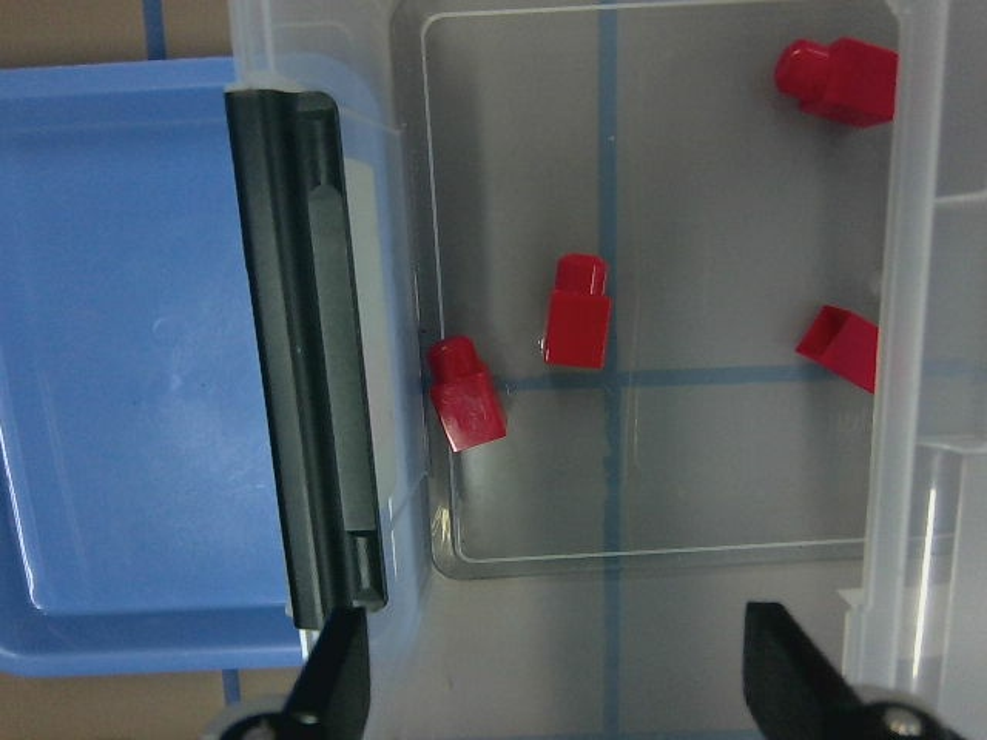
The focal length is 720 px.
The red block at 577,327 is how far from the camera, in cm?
The depth is 36.0 cm.
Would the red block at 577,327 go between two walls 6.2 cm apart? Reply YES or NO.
YES.
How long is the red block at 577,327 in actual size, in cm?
Roughly 5.6 cm at its longest.
